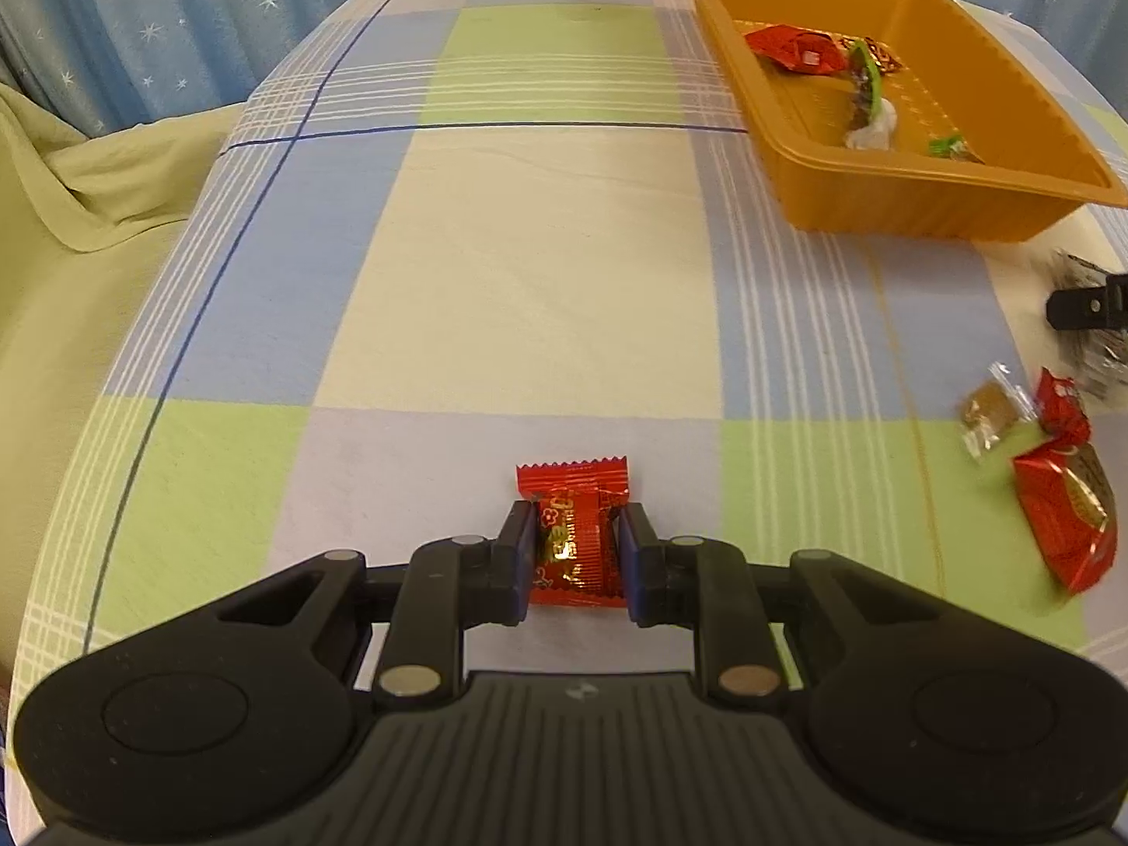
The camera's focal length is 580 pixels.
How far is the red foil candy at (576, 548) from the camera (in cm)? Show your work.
Actual size ≈ 3.9 cm
Edges: (571, 463), (580, 604)
Apparent size = sqrt((580 - 571)^2 + (604 - 463)^2) = 141 px
Distance = focal length * actual size / apparent size = 580 * 3.9 / 141 = 16.0 cm
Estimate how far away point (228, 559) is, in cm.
16.5
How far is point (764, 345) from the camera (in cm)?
21.1
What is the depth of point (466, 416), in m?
0.20
